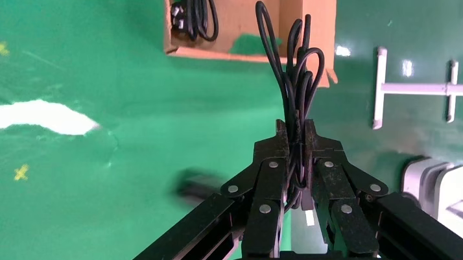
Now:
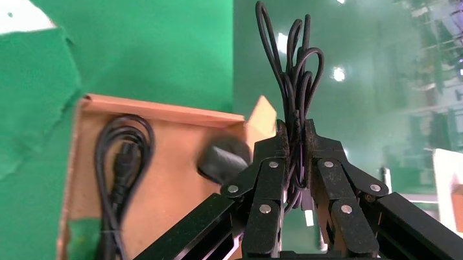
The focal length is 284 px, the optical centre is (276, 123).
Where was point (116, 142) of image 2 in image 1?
out of view
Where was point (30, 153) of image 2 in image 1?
out of view
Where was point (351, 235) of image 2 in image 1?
on the gripper
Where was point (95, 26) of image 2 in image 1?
out of view
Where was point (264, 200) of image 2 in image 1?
on the gripper
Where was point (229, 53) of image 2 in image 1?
out of view
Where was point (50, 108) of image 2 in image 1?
out of view
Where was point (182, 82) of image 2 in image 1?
out of view
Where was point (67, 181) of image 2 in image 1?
out of view
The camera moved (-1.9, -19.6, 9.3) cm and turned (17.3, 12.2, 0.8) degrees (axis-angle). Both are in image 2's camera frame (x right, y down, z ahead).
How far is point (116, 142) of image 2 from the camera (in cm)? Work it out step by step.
Same point in image 1: out of view, so can't triangulate
Depth: about 29.5 cm
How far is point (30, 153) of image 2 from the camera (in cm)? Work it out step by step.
Same point in image 1: out of view, so can't triangulate
Depth: about 24.6 cm
